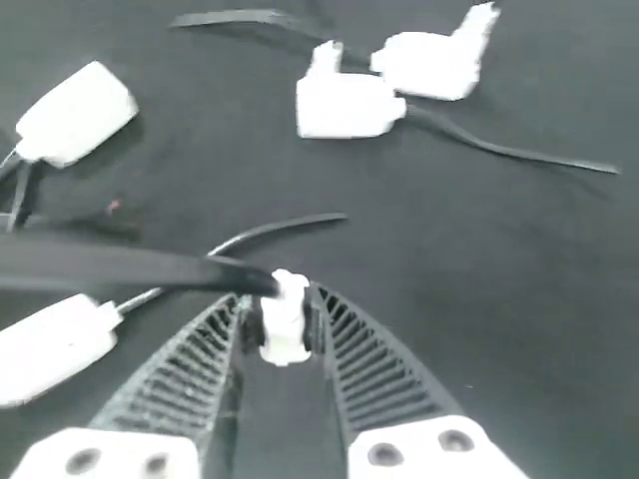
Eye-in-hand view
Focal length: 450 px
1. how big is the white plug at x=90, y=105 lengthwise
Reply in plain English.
About 6.5 centimetres, I think.
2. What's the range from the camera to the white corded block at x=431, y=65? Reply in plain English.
26.2 centimetres.
